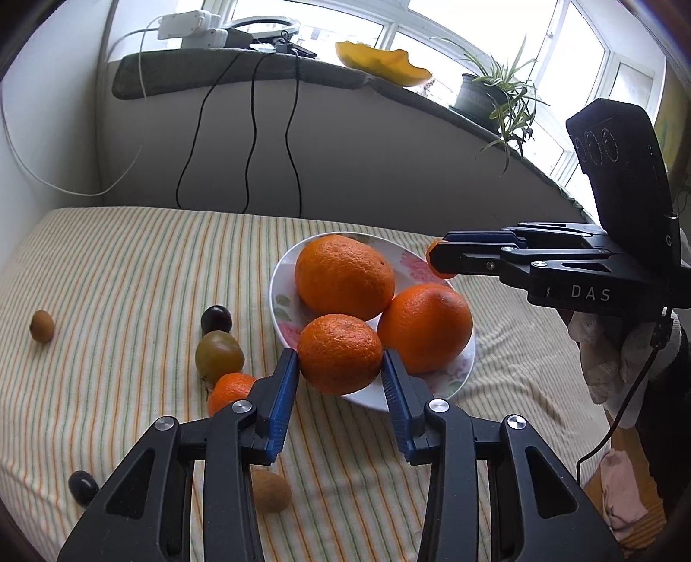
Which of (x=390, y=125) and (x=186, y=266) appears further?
(x=390, y=125)

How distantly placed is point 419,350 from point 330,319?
0.262 ft

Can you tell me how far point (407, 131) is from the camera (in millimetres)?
404

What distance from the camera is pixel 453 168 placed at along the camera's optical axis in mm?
475

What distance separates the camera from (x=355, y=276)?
0.539 feet

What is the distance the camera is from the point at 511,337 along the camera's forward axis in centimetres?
28.0

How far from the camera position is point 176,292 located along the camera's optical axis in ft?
0.622

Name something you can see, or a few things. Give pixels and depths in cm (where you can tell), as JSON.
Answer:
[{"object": "dark plum", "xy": [215, 319], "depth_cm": 17.0}, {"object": "yellow bowl", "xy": [380, 60], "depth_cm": 30.8}, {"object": "potted plant", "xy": [483, 93]}, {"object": "floral white plate", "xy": [283, 298], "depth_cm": 18.9}, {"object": "green-brown fruit", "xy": [219, 354], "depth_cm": 14.6}, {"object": "small mandarin", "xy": [439, 274], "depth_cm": 15.9}]

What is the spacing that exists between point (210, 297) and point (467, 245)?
0.630 ft

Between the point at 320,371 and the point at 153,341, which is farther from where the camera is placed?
the point at 153,341

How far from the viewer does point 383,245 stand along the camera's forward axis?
26.8 cm

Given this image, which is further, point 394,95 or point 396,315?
point 394,95

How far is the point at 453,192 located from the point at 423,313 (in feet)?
1.505

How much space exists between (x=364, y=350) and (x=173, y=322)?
0.151m

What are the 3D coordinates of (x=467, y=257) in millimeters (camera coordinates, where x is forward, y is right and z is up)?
(134, 70, 17)

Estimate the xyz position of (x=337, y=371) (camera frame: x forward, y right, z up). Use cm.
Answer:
(10.5, -0.2, -3.4)

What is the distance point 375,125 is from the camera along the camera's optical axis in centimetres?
38.6

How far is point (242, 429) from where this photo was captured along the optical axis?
0.228ft
